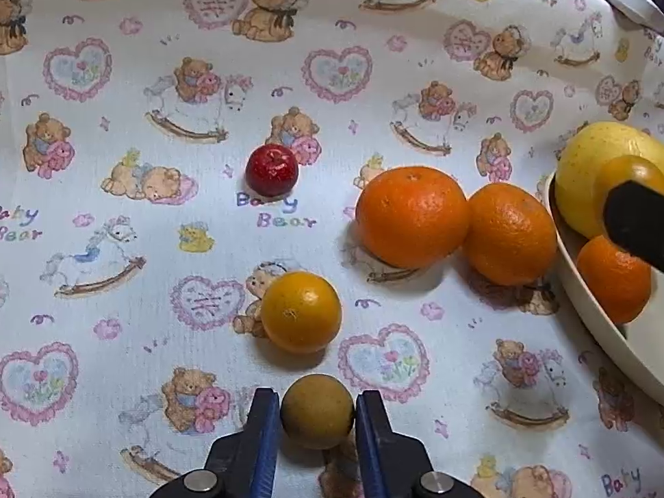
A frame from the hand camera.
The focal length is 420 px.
Q: If a sensor reports each object's distance from the lens in meters, which reading would be higher, the small red fruit at column 270, row 168 or the small brownish-yellow fruit at column 317, row 409? Return JSON.
A: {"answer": "the small red fruit"}
Q: Relative to the small red fruit at column 270, row 168, does the small brownish-yellow fruit at column 317, row 409 belong to the background or the foreground of the shot? Return JSON.
A: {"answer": "the foreground"}
